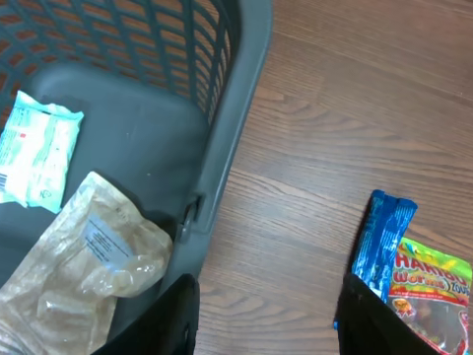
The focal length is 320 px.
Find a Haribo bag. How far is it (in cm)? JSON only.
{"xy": [433, 295], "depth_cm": 40.9}
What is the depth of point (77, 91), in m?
0.405
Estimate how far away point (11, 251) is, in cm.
37.4
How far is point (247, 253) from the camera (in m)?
0.438
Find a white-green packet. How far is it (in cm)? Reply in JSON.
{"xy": [33, 148], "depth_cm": 36.2}
